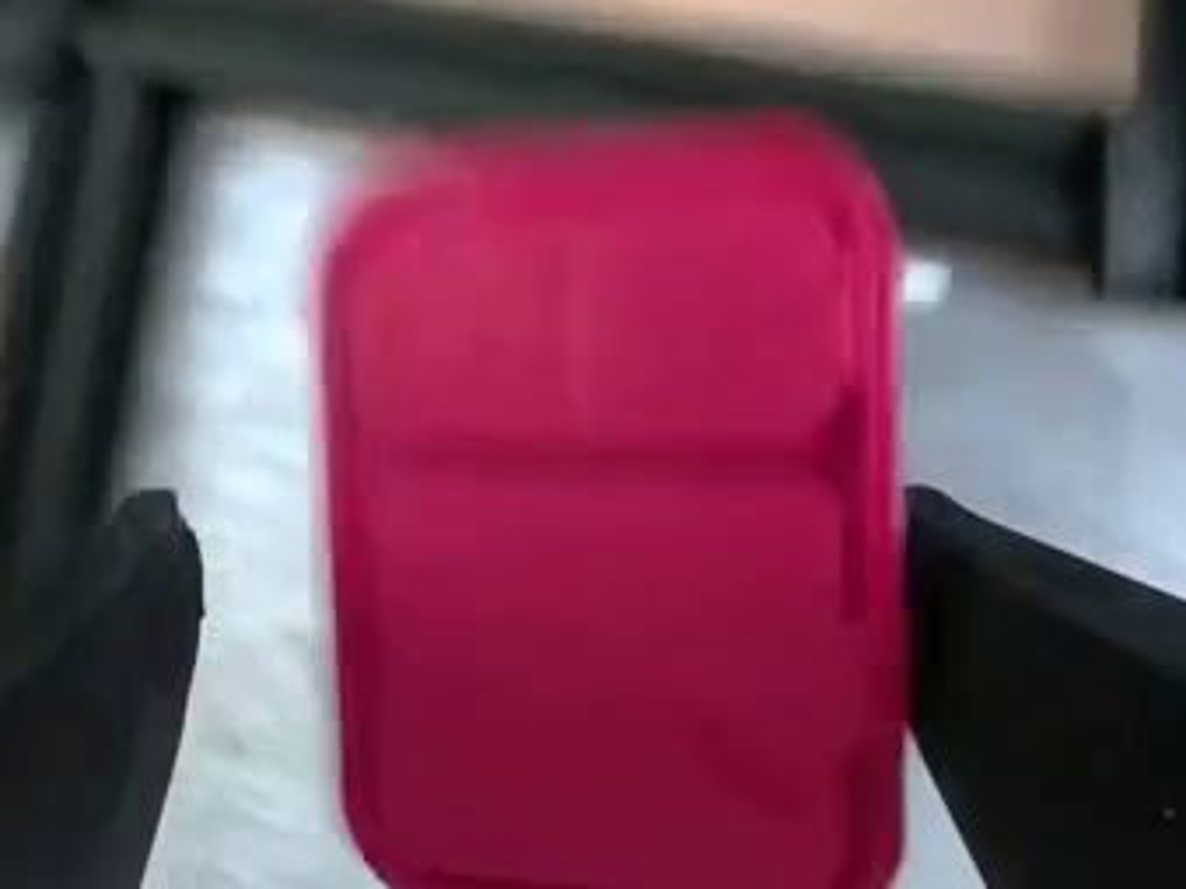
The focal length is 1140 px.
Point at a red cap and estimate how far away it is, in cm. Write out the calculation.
Pixel: (620, 519)
Edges: (326, 532), (900, 522)
Span in pixels = √((900 − 326)² + (532 − 522)²) = 574 px
True span ≈ 4.7 cm
Distance = focal length × true span ÷ span in pixels = 1140 × 4.7 ÷ 574 = 9.3 cm
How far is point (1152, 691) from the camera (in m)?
0.070
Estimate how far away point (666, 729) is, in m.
0.093
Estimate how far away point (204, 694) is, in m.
0.196
